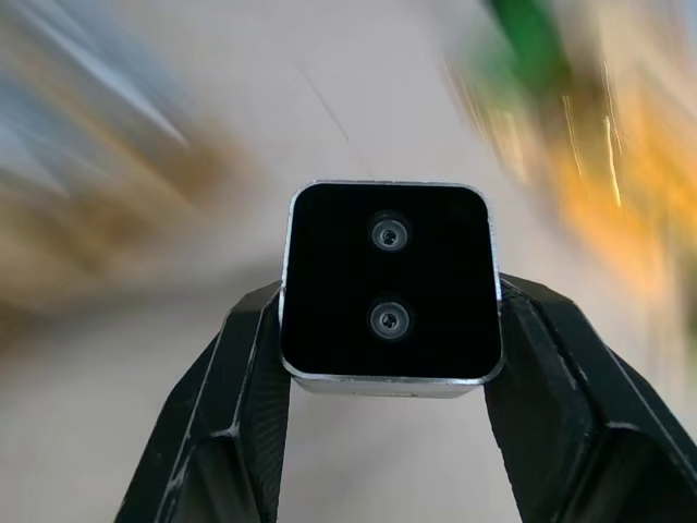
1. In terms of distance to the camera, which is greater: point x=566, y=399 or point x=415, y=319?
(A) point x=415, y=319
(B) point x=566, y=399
A
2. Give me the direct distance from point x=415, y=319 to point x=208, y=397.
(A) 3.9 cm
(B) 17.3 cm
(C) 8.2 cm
A
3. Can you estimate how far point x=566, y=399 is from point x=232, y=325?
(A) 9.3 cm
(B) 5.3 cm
B
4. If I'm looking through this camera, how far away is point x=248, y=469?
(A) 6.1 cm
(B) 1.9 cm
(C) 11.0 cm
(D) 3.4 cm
A
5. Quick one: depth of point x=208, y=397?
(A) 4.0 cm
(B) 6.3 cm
B
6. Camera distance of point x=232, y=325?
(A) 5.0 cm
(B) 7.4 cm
B
